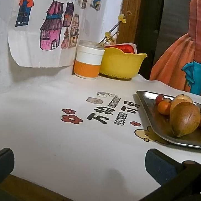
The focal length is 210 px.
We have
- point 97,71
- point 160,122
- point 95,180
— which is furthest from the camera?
point 97,71

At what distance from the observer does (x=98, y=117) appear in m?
0.325

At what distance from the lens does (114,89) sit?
542 mm

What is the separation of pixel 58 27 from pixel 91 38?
1.016ft

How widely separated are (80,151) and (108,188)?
2.40 inches

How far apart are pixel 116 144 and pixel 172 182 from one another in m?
0.170

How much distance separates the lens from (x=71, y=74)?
2.006 ft

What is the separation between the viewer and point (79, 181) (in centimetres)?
16.6

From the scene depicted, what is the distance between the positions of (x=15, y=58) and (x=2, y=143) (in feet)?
0.584

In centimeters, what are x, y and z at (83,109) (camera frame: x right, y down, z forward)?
(-2.9, 1.6, 34.5)

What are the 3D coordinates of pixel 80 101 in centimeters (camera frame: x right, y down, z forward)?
(-3.7, 0.1, 38.6)

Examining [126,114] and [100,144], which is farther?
[126,114]

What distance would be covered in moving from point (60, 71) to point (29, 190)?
16.58 inches

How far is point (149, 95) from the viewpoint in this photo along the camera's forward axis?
1.735 ft

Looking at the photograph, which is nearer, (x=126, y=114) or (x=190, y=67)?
(x=126, y=114)

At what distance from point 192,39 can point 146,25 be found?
25.9 cm

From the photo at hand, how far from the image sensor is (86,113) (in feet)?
1.078

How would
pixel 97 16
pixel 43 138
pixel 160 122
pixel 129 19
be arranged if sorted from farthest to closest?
pixel 129 19, pixel 97 16, pixel 160 122, pixel 43 138

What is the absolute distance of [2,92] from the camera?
12.90 inches

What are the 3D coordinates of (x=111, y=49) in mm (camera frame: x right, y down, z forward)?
(36, -159, 631)

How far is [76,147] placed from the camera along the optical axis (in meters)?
0.221

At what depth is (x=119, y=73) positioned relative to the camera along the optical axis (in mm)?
680

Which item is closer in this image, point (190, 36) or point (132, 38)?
point (132, 38)
